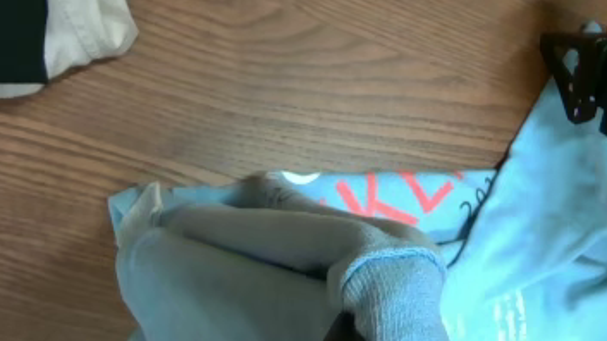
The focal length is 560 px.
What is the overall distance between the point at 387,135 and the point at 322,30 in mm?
87

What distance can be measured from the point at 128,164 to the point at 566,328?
0.330 metres

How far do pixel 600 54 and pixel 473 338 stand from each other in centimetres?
21.3

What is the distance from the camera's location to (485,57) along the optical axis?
42.0 centimetres

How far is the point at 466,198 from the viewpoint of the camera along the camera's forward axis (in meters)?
0.394

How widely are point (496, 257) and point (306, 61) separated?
0.193 metres

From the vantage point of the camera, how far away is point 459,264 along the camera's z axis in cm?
38.0

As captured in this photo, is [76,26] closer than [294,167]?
Yes

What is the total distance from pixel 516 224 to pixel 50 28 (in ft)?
1.062

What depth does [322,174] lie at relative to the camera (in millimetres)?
375

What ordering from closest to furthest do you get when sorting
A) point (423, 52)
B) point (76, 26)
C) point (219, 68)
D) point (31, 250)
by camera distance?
1. point (76, 26)
2. point (31, 250)
3. point (219, 68)
4. point (423, 52)

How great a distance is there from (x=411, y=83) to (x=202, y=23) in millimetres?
152

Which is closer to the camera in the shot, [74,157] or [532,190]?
[74,157]

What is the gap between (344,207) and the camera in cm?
36.4

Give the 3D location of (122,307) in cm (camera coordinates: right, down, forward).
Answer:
(-10.4, 8.0, 34.9)

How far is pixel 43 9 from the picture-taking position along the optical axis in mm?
242

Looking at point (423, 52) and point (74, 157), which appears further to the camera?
point (423, 52)

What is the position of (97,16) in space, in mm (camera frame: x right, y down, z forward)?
(-108, -82, 309)

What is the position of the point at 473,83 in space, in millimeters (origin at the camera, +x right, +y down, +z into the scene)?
(131, -67, 415)

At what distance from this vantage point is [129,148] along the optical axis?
0.358 meters

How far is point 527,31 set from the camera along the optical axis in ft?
1.414

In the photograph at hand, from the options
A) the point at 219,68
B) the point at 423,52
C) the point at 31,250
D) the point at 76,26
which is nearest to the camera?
the point at 76,26

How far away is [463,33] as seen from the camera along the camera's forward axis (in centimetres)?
41.8
